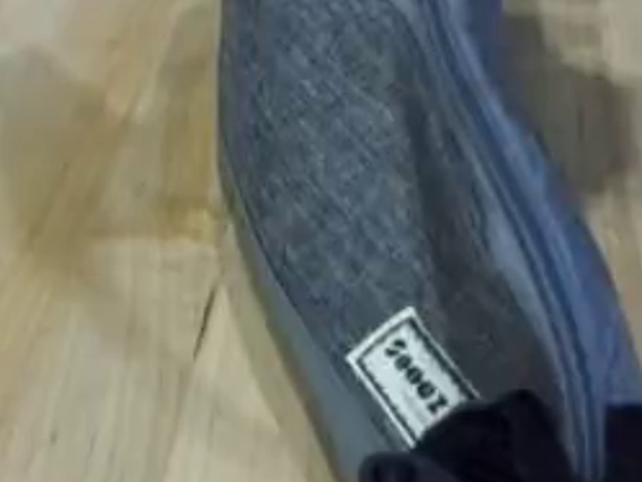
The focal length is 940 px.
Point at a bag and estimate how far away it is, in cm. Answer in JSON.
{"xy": [431, 282], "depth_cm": 22.7}
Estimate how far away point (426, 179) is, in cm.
22.8
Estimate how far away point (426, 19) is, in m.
0.233
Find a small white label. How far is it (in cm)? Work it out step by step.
Location: (408, 375)
Edges: (376, 399), (443, 350)
Apparent size = sqrt((443 - 376)^2 + (399 - 350)^2) = 83 px
True size ≈ 2.0 cm
Depth = focal length * true size / apparent size = 940 * 2.0 / 83 = 22.7 cm
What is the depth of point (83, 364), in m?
0.278
